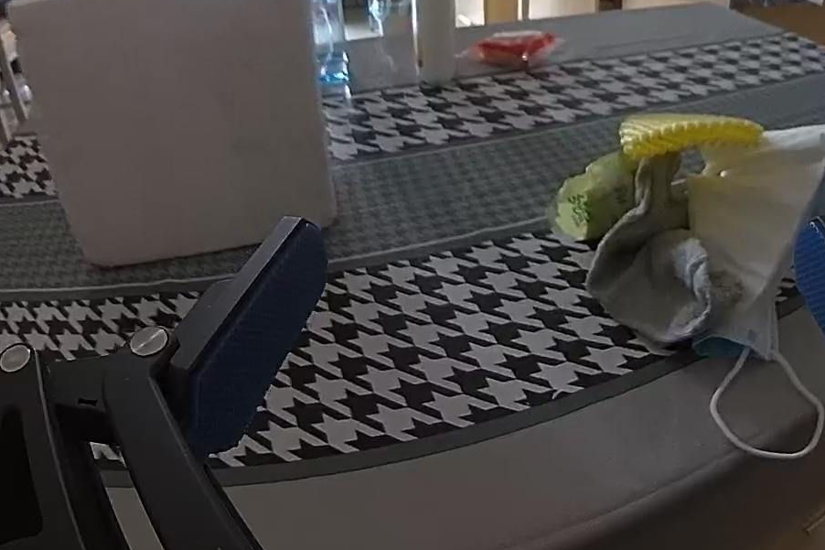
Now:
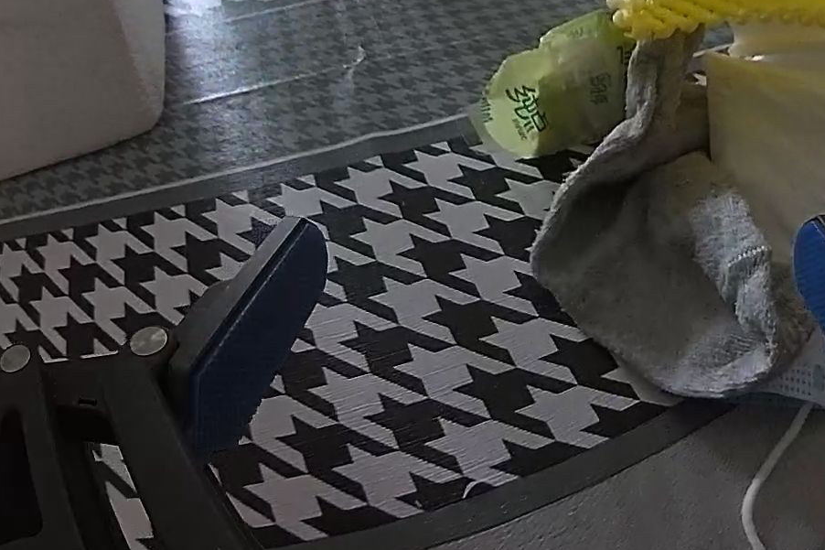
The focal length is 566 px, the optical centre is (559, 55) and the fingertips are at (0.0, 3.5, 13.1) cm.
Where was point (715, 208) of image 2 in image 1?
[684, 245]
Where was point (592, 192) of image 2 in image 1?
[619, 250]
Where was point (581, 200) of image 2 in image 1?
[612, 254]
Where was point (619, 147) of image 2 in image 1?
[631, 220]
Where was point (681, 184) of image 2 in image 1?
[669, 241]
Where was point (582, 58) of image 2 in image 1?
[610, 177]
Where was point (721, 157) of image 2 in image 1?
[693, 228]
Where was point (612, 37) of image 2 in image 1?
[627, 165]
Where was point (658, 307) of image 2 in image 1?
[658, 306]
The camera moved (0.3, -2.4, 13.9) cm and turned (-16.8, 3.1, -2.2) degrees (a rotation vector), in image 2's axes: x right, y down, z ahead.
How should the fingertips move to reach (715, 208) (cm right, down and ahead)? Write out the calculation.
Same point in image 1: (684, 245)
Lens distortion: too large to triangulate
Depth by eye ~ 14.1 cm
Right of the camera ~ 4.1 cm
Down from the camera ~ 4.0 cm
From the fingertips = (right, down, depth) - fingertips = (4.1, 4.0, 14.1) - (0.0, 3.5, 13.1) = (4.1, 0.5, 1.0) cm
Would the fingertips close on that exact spot? maybe
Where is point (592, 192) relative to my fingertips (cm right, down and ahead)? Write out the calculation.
Same point in image 1: (619, 250)
Lens distortion: too large to triangulate
Depth by eye ~ 16.3 cm
Right of the camera = (x - centre x) * depth / focal length = (592 - 559) * 16.3 / 566 = 1.0 cm
Down from the camera = (y - centre y) * depth / focal length = (192 - 55) * 16.3 / 566 = 3.9 cm
From the fingertips = (right, down, depth) - fingertips = (1.0, 3.9, 16.3) - (0.0, 3.5, 13.1) = (1.0, 0.4, 3.2) cm
Would the fingertips close on that exact spot? no
